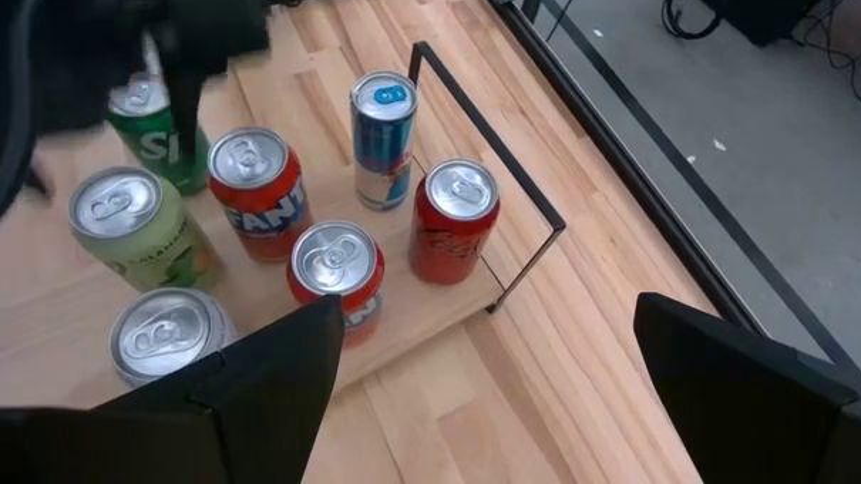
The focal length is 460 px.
- If the robot visits the silver-topped can at <175, 326> first and then the slim blue can at <384, 94>, which way does it travel between them, right or left?
= right
- Sharing only one half of the picture, left or right, which half would mostly show the silver-topped can at <175, 326>?
= left
- To approach the slim blue can at <384, 94> from its side facing away from the gripper, should you come in from the left or right, in the camera's view?
= left
- Sweeping upward from the bottom border of the picture, would the red can at <457, 201> be reached before the slim blue can at <384, 94>?
= yes
- If this photo were turned upside down, which would then appear lower in it: the slim blue can at <384, 94> or the silver-topped can at <175, 326>?
= the slim blue can
